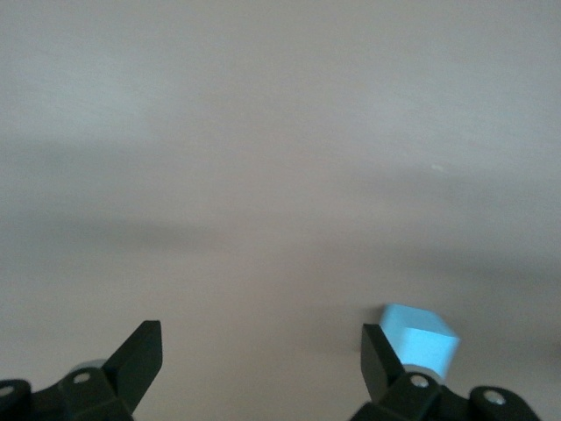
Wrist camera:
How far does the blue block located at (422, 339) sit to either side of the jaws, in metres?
0.157 to the right
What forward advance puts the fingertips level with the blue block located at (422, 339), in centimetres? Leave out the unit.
18.7
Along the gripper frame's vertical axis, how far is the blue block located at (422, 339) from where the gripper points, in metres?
0.087 down
